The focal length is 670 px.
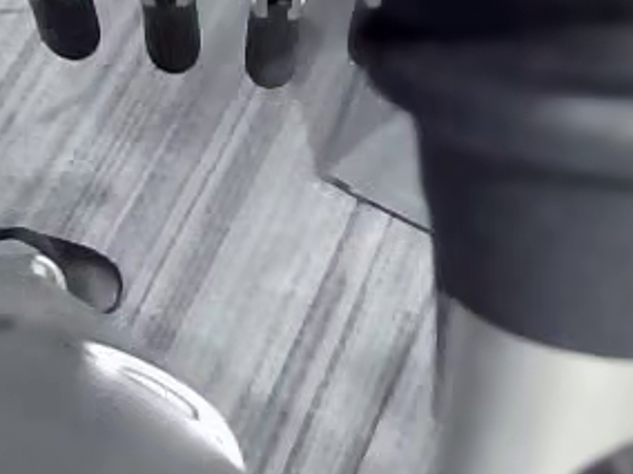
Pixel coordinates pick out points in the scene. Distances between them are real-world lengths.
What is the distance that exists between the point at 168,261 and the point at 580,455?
1.754 ft

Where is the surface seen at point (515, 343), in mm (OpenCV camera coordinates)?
(19, 10, 67)

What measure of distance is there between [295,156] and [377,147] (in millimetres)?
107

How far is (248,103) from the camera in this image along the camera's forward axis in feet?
2.055

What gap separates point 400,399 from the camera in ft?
2.084

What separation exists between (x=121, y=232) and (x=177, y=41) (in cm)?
42.0

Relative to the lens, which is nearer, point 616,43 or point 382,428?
point 616,43

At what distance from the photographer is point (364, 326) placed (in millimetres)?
633

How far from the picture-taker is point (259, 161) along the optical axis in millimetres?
622

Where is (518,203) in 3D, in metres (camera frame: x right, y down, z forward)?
(0.016, -0.003, 0.057)

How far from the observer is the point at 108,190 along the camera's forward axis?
57.5cm

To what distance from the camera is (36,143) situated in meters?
0.561

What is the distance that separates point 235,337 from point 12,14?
0.349 m

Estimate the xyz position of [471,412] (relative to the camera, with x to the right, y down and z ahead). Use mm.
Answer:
(17, 20, 79)

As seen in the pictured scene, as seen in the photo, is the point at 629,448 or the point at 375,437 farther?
the point at 375,437

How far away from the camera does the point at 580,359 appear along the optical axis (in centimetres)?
6.5

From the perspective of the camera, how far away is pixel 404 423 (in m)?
0.632

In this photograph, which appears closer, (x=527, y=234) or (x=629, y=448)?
(x=527, y=234)

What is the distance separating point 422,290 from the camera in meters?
0.657

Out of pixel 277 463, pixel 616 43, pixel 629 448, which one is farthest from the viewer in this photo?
pixel 277 463

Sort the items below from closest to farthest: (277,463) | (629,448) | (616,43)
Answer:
(616,43), (629,448), (277,463)

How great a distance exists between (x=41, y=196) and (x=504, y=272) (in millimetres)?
556

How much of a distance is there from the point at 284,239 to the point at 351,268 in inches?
2.73
